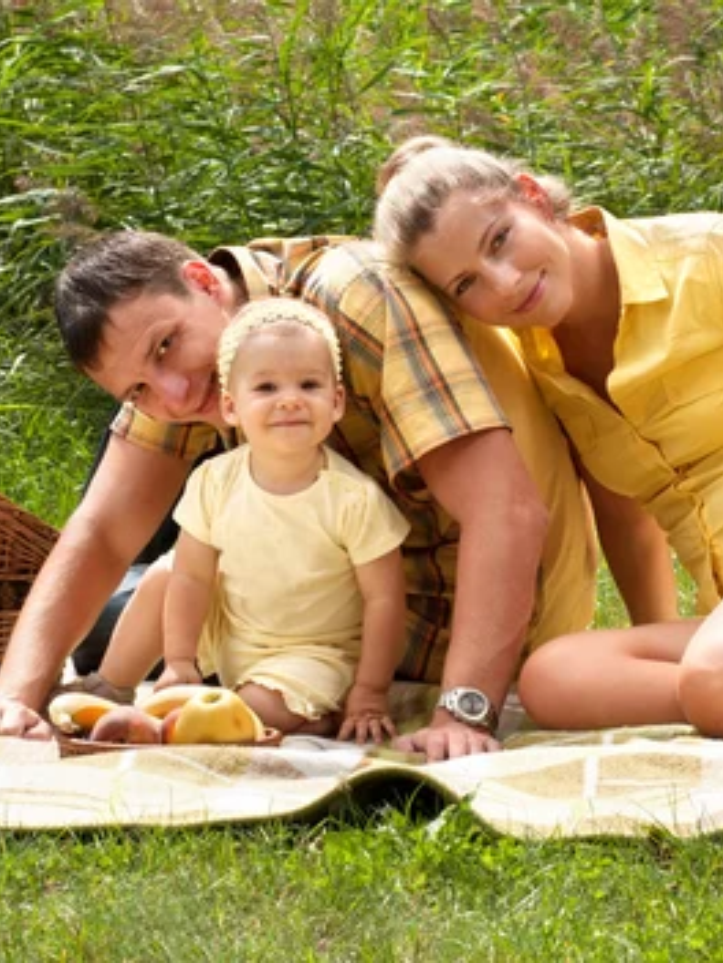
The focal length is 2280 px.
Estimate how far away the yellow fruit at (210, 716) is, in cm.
351.8
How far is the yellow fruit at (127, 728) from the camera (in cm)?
354.1
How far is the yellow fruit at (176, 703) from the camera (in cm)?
366.6
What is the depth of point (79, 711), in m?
3.69
